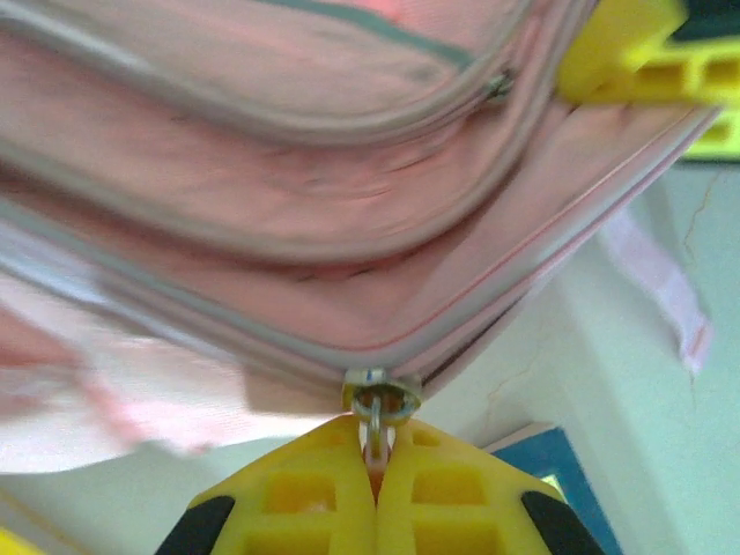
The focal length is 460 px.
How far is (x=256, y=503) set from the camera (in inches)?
2.44

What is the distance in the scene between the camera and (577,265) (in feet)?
0.756

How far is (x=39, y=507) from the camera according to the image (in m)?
0.173

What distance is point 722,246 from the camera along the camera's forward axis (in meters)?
0.244

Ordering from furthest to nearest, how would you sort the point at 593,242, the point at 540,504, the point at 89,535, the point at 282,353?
1. the point at 593,242
2. the point at 89,535
3. the point at 282,353
4. the point at 540,504

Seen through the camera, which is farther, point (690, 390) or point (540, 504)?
point (690, 390)

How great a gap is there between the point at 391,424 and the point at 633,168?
86mm

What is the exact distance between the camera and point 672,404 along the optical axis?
0.710ft

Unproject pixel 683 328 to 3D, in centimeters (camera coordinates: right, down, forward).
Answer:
(15.9, 2.6, 22.8)

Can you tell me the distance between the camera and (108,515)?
0.175m

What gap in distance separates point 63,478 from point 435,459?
0.174 meters

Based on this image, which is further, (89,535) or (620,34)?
(89,535)

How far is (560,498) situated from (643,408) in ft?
0.615

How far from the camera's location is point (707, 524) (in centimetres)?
20.3

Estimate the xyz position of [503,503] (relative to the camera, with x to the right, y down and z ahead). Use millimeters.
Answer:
(18, 31, 61)

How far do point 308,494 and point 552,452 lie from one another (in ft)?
0.469

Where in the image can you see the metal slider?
(377, 399)

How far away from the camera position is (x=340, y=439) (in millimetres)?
81
